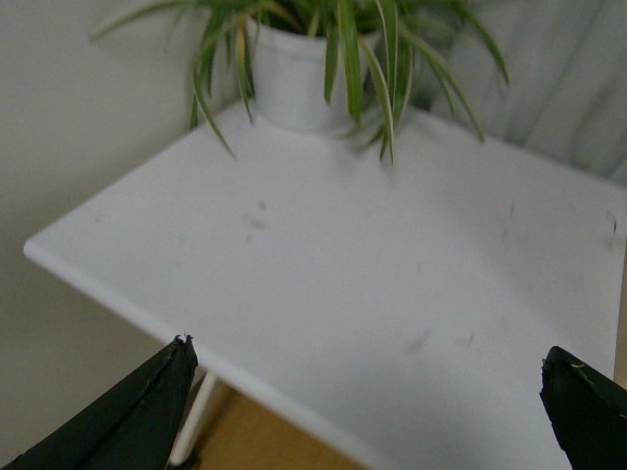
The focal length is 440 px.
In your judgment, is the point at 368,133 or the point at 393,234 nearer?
the point at 393,234

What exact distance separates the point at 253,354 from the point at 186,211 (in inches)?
7.27

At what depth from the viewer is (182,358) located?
0.310 feet

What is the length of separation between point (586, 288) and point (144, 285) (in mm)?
437

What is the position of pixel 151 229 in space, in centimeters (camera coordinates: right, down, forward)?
(-16.3, -0.6, 44.1)

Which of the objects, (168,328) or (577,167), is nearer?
(168,328)

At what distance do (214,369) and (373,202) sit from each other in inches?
10.18

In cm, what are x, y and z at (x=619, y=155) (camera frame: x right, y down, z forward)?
(39.3, -10.3, 54.7)

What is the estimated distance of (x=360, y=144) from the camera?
57.4 centimetres

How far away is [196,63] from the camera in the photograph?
518 mm

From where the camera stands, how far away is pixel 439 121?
0.631 meters

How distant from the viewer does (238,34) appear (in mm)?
487

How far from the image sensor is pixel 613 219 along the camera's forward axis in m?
0.521

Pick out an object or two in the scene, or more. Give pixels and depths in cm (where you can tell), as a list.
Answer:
- wooden floor (268,469)
- potted plant (323,48): 46.5 cm

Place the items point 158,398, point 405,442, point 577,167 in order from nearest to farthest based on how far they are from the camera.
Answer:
point 158,398 → point 405,442 → point 577,167

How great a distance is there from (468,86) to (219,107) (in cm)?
33.5

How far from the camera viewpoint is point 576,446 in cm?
8.5

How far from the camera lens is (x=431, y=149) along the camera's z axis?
582 millimetres
